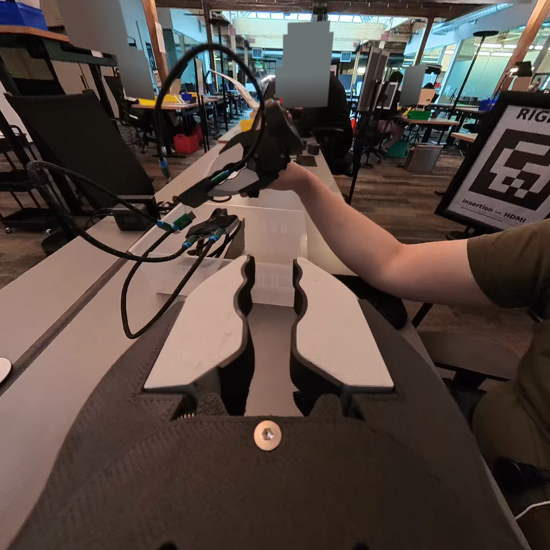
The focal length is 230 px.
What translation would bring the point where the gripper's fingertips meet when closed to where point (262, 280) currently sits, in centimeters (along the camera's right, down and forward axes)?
(-2.1, 1.8, 23.9)

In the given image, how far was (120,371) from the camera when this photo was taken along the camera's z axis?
0.220 feet

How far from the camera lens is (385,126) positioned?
148.32 inches

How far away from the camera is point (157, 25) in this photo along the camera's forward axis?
14.853 ft

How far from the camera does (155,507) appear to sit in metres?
0.041

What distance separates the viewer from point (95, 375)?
31.2 cm

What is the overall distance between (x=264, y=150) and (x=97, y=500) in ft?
1.362

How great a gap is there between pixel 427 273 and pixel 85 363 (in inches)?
20.94

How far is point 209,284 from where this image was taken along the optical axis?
10.3 cm

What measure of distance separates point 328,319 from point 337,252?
38.9 centimetres

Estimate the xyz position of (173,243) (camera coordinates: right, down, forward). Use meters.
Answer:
(-0.203, -0.062, 0.461)

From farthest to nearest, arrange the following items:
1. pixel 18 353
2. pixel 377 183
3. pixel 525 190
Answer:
pixel 377 183, pixel 525 190, pixel 18 353

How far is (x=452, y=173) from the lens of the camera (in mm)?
3752

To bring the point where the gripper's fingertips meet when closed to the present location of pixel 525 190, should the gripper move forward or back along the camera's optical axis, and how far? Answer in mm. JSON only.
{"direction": "forward", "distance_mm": 427}

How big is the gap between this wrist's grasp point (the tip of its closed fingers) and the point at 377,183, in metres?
3.611

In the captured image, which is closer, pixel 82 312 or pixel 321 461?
pixel 321 461

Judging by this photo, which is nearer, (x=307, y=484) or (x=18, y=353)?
(x=307, y=484)

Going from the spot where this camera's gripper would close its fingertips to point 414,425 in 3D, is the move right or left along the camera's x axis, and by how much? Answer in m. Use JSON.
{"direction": "right", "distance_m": 0.034}

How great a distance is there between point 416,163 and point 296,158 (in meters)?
3.272

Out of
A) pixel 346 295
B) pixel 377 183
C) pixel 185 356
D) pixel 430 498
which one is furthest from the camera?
pixel 377 183

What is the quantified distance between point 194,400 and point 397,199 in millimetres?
3275

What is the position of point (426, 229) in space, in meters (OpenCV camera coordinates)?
(1.459, -0.439, 2.216)

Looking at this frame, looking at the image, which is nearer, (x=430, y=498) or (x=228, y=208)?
(x=430, y=498)

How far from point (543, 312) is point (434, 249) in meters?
0.149

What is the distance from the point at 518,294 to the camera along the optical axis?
303 mm

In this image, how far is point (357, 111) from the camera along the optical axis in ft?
4.927

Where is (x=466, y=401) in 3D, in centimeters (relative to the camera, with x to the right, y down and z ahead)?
(35.3, 23.3, 42.4)
